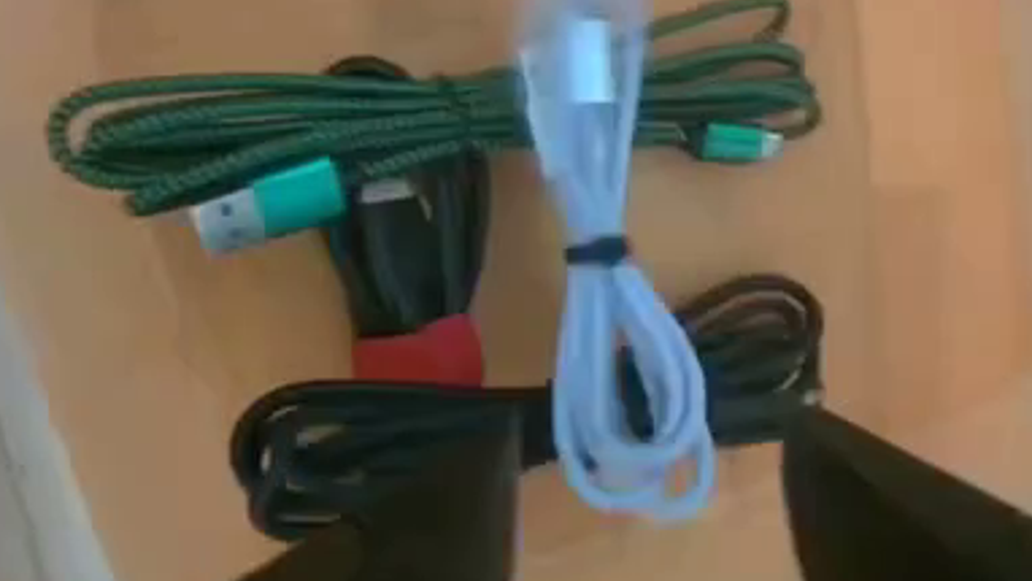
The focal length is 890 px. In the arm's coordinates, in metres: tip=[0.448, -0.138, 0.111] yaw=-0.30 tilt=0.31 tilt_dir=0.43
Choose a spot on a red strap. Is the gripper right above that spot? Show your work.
Red strap: at (439, 352)
Going straight down, the gripper lands at: (504, 289)
Offset right in the picture ≈ -0.019 m
Offset up in the picture ≈ -0.010 m
Picture right, in the arm's axes = (cos(yaw), sin(yaw)) = (cos(-0.30), sin(-0.30)) = (0.955, -0.296)
Picture up, in the arm's axes = (-sin(yaw), cos(yaw)) = (0.296, 0.955)
Move = offset right × picture right + offset up × picture up = -0.019 × (0.955, -0.296) + (-0.010) × (0.296, 0.955) = (-0.021, -0.004) m
New position = tip + move = (0.448, -0.138) + (-0.021, -0.004) = (0.427, -0.142) m
Distance to move = √((-0.021)² + (-0.004)²) = 0.021 m
Lined up (within 0.02 m)? 0.021 ≥ 0.02, so no
